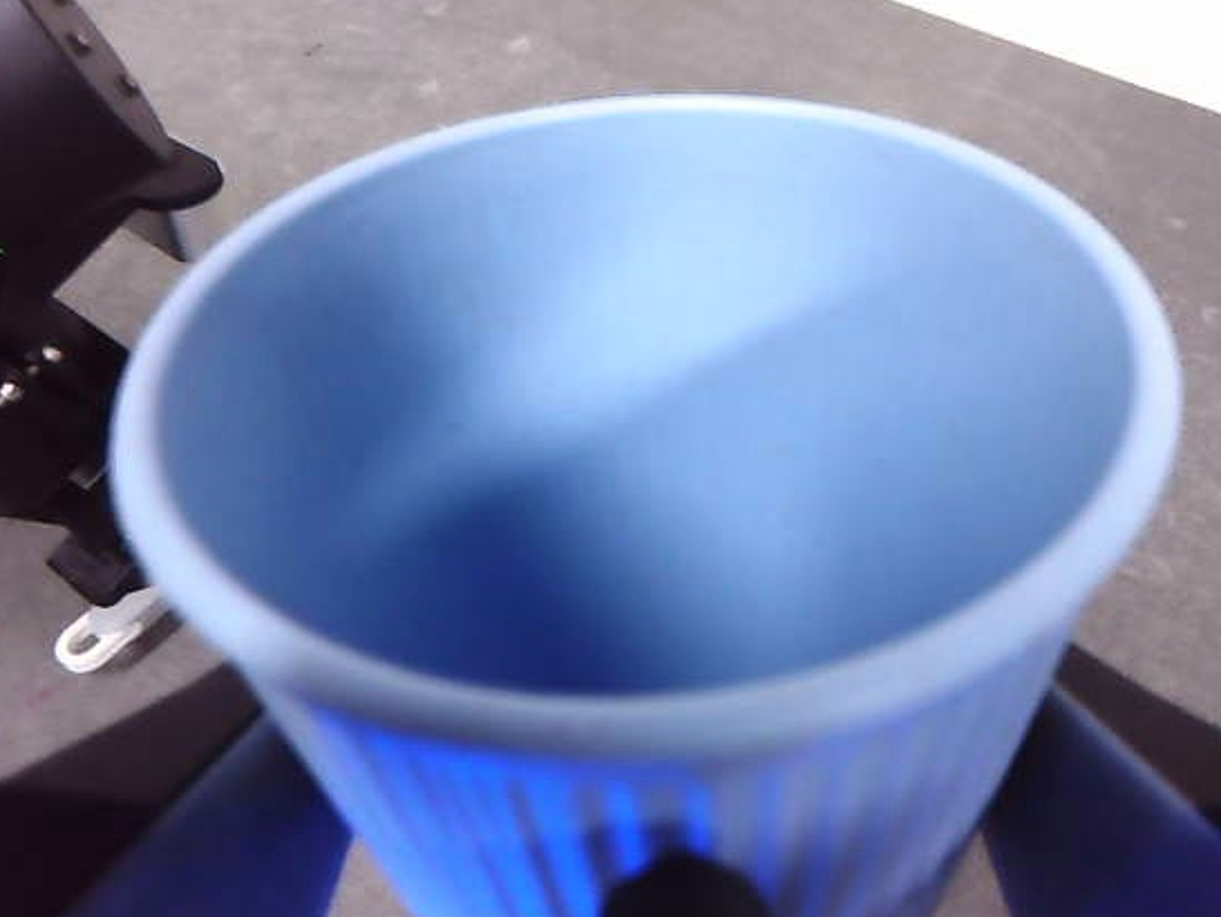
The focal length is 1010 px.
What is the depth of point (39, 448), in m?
0.284
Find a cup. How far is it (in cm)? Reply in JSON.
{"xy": [647, 477], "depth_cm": 13.8}
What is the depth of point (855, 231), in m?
0.113
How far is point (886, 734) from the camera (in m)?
0.063
